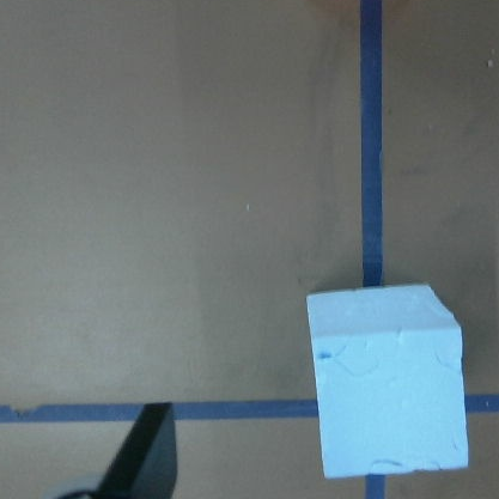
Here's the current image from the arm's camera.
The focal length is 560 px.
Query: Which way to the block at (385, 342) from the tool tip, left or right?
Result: Right for the block at (385, 342).
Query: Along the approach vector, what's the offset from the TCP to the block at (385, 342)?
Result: 0.059 m forward.
